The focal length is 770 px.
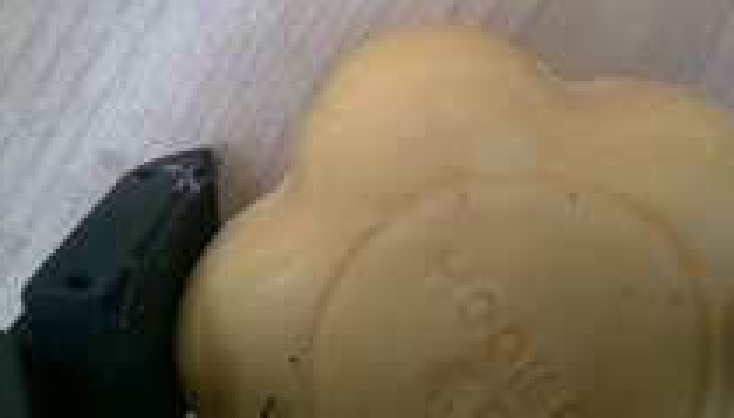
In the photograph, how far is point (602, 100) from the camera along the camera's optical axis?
0.068 m

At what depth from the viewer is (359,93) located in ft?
0.216

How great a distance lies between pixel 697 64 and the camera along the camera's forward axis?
9.8 cm

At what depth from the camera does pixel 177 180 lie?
8.3 centimetres

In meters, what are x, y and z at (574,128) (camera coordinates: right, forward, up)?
(0.018, 0.065, 0.007)

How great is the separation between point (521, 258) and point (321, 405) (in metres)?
0.022

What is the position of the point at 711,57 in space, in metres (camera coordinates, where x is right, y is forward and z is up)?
(0.045, 0.097, 0.020)

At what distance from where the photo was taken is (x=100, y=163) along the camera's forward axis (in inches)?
4.07

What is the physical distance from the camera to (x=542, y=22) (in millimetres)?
97

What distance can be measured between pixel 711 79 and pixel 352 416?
66 millimetres

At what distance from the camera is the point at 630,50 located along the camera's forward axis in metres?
0.098

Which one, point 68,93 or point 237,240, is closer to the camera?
point 237,240

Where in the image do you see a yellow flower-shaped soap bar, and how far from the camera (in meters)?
(489, 321), 0.064 meters

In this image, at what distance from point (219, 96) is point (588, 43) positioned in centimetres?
4.9

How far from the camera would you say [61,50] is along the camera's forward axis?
0.101m

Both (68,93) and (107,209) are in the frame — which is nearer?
(107,209)

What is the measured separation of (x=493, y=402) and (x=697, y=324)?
19 mm
